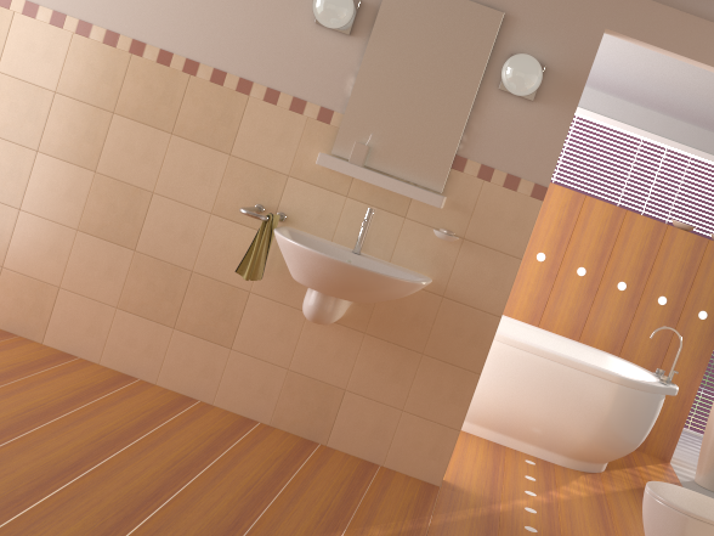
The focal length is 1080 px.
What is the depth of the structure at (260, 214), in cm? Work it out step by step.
Edge pixels: (244, 207), (283, 221)
Actual size: about 17.5 cm
Apparent size = sqrt((283 - 244)^2 + (221 - 207)^2) = 41 px
Depth = focal length * actual size / apparent size = 1080 * 17.5 / 41 = 461.0 cm
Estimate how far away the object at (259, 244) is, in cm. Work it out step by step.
Edge pixels: (281, 215), (245, 280)
Actual size: about 31.1 cm
Apparent size = sqrt((281 - 245)^2 + (280 - 215)^2) = 74 px
Depth = focal length * actual size / apparent size = 1080 * 31.1 / 74 = 453.9 cm
